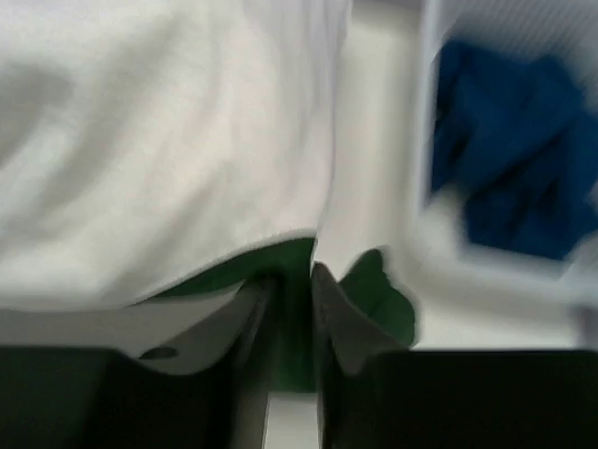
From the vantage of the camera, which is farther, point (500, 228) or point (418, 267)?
point (418, 267)

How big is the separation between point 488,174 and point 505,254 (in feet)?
0.242

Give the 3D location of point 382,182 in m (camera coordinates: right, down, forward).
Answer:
(0.086, -0.043, 0.448)

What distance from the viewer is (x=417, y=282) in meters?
0.427

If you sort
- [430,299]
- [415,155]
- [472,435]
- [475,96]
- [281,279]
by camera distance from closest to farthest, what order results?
1. [472,435]
2. [281,279]
3. [415,155]
4. [475,96]
5. [430,299]

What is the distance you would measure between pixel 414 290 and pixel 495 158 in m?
0.145

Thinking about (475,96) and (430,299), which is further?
(430,299)

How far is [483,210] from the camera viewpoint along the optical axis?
1.304 ft

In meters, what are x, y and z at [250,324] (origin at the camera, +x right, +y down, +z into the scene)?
(-0.010, 0.021, 0.093)

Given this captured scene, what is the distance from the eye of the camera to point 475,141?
0.385m

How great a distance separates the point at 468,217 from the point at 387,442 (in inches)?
15.95

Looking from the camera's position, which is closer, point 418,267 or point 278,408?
point 278,408

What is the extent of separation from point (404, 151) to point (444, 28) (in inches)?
4.83

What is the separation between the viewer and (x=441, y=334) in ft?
1.368

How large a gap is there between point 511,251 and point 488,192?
0.198 ft

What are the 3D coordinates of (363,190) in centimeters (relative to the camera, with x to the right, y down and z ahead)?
(6.6, -3.5, 44.4)

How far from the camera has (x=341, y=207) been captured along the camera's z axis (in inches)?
17.21

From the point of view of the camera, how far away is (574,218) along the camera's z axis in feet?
1.264

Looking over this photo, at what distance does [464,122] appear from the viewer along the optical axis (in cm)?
38.6

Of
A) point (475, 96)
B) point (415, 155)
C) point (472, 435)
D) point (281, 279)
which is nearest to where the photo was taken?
point (472, 435)

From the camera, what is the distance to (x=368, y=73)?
47.6cm

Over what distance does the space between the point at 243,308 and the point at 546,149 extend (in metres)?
0.373

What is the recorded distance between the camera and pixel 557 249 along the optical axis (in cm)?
38.0
